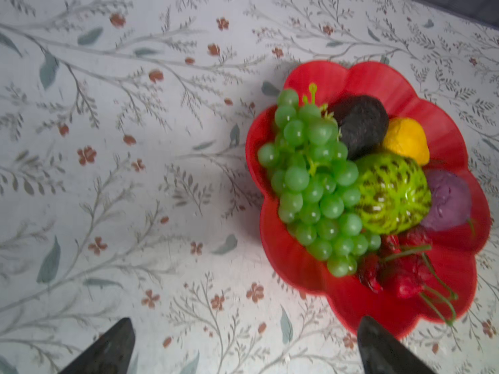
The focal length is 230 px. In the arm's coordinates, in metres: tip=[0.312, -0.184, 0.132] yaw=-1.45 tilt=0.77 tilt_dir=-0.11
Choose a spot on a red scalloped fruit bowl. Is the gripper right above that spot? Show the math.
Red scalloped fruit bowl: at (372, 78)
Where the gripper would land: (214, 299)
Error right in the picture ≈ 0.161 m
Error up in the picture ≈ 0.210 m
Picture right, in the arm's axes = (cos(yaw), sin(yaw)) = (cos(-1.45), sin(-1.45)) = (0.121, -0.993)
Picture up, in the arm's axes = (-sin(yaw), cos(yaw)) = (0.993, 0.121)
Move = error right × picture right + error up × picture up = 0.161 × (0.121, -0.993) + 0.210 × (0.993, 0.121) = (0.228, -0.134) m
New position = tip + move = (0.312, -0.184) + (0.228, -0.134) = (0.540, -0.318) m
Distance to move = √(0.228² + (-0.134)²) = 0.264 m
Lined up (within 0.02 m)? 0.264 ≥ 0.02, so no
